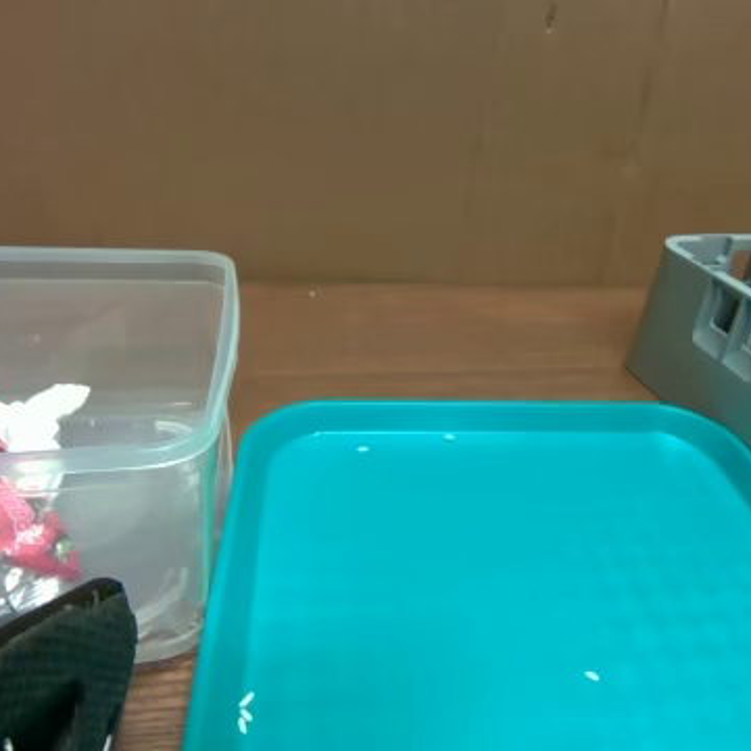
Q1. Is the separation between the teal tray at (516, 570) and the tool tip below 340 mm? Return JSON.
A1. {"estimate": true}

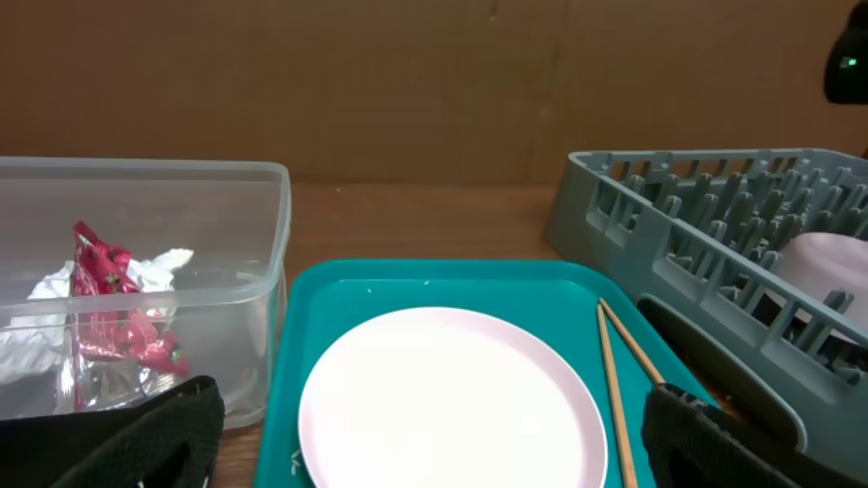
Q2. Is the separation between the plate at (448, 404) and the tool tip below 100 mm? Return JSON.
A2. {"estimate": false}

